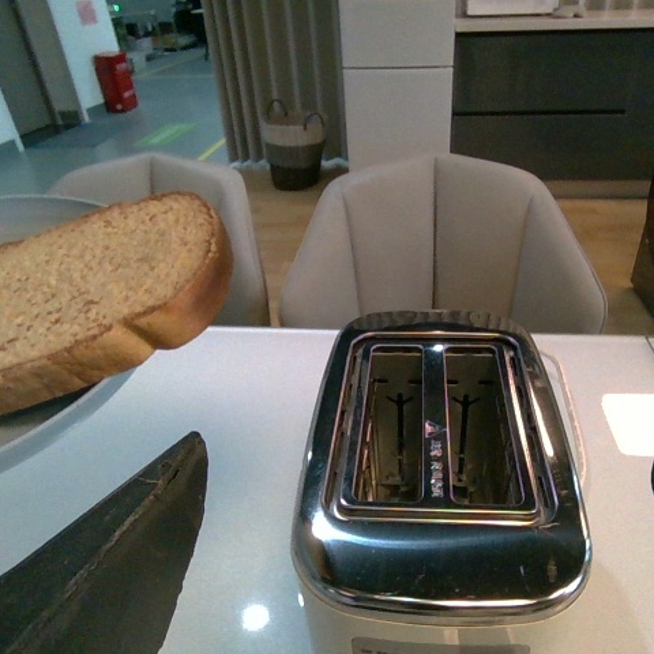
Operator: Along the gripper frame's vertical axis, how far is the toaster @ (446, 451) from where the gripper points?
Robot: 5.4 inches down
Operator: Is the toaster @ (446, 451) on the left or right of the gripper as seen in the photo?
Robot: right
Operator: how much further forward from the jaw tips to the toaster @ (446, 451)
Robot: around 6.0 inches
